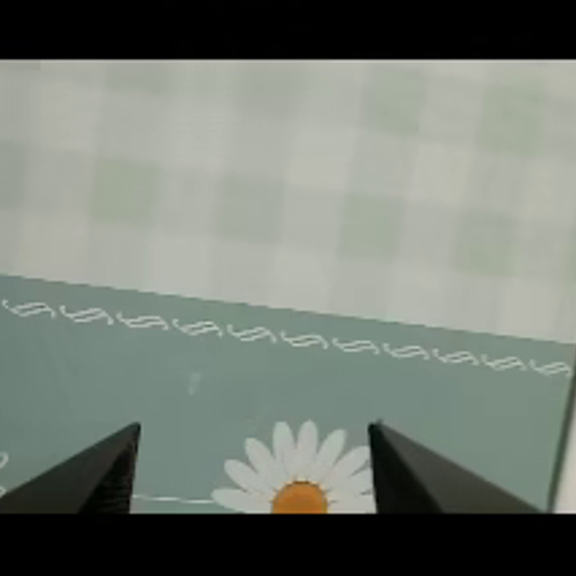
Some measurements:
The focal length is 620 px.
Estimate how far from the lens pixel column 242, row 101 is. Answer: 406 mm or so.
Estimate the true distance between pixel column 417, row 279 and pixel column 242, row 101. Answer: roughly 169 mm
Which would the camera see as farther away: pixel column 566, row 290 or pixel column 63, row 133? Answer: Pixel column 566, row 290 is the farther one.
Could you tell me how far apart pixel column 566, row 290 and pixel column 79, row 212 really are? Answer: About 342 mm.
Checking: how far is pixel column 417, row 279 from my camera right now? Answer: It's roughly 437 mm from the lens.
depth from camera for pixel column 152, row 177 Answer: Its depth is about 400 mm.
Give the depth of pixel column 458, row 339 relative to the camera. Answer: Estimated at 445 mm.
